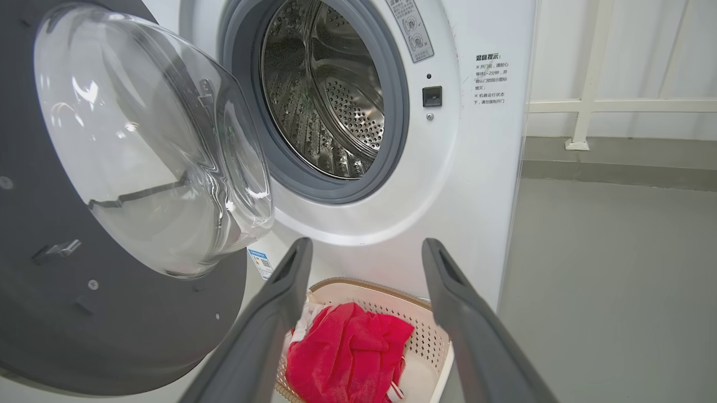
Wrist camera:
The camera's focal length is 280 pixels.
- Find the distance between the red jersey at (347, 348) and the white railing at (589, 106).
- Around 116.8 cm.
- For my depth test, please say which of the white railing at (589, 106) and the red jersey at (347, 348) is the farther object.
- The white railing.
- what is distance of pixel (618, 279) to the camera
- Around 61.8 cm.
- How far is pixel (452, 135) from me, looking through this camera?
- Around 34.4 cm.
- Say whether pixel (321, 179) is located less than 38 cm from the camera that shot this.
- No.
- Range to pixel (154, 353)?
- Around 21.0 cm.
